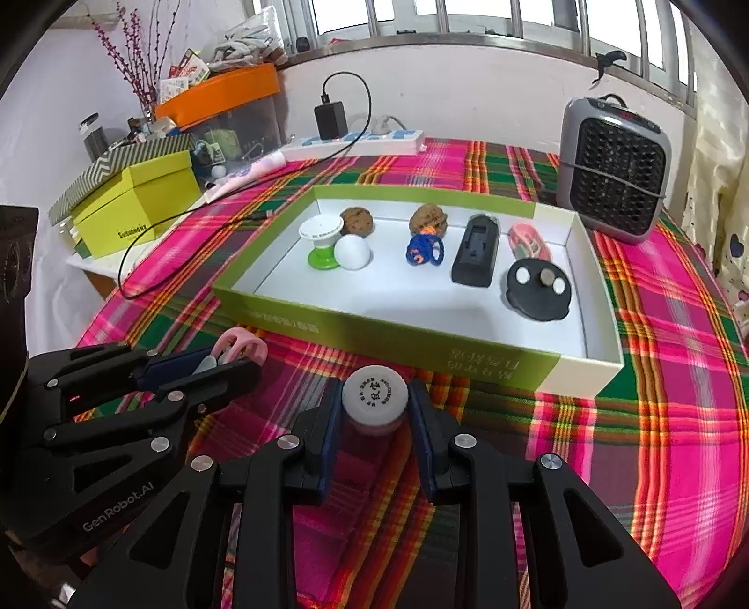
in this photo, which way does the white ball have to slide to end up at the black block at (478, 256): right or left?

Right.

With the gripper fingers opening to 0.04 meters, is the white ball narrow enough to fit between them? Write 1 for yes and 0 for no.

1

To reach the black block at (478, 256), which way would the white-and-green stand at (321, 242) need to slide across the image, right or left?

Right.

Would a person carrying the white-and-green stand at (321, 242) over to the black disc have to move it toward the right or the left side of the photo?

Right.

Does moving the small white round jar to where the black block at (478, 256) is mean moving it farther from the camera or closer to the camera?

Farther.

